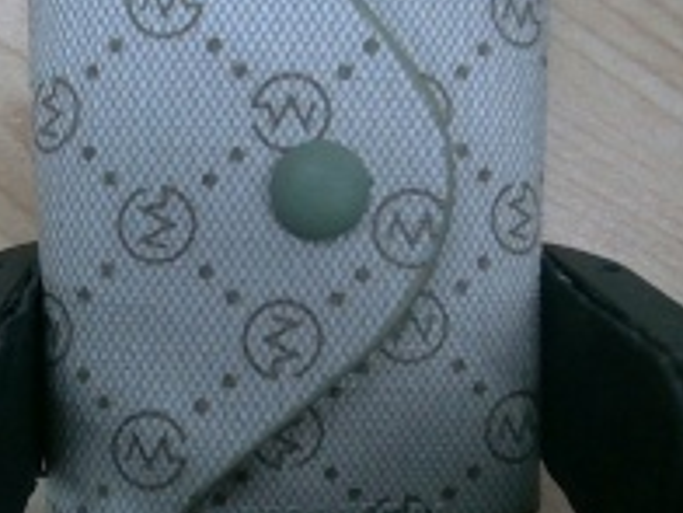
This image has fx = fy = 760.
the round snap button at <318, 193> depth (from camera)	2.8 in
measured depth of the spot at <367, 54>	2.8 in
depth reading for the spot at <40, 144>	2.9 in
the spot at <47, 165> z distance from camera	2.8 in
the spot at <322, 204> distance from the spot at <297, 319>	0.5 in
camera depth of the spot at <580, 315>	3.3 in
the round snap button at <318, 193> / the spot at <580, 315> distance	1.2 in
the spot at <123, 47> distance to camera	2.7 in
